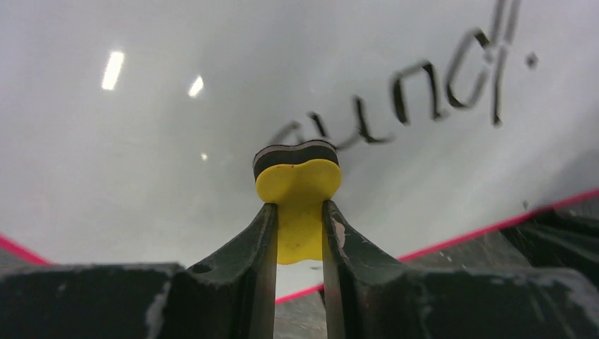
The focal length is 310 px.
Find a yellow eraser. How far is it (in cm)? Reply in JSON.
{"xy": [298, 176], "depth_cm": 13.4}
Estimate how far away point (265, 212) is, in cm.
12.4
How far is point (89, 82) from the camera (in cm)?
12.5
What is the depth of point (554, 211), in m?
0.21
